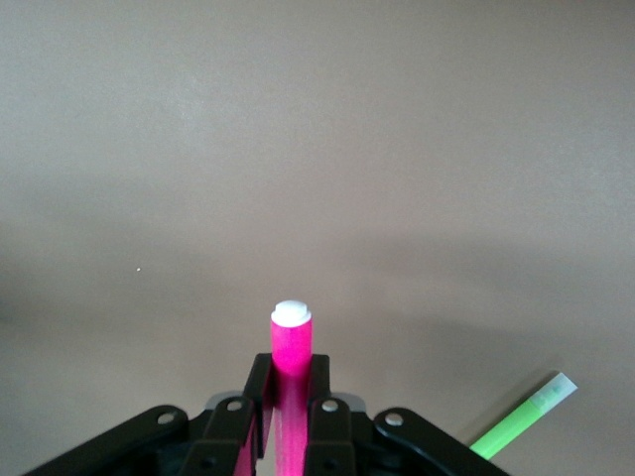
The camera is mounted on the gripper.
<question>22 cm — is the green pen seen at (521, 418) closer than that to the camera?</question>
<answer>No.</answer>
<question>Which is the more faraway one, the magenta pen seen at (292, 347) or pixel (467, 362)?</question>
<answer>Pixel (467, 362).</answer>
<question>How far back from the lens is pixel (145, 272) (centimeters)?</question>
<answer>32.8 cm.</answer>
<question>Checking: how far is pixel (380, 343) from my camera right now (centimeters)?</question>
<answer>32.0 cm.</answer>
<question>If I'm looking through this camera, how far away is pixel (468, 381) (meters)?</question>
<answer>0.319 m.</answer>
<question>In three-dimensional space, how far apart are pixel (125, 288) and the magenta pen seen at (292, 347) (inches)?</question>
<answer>9.8 in.</answer>
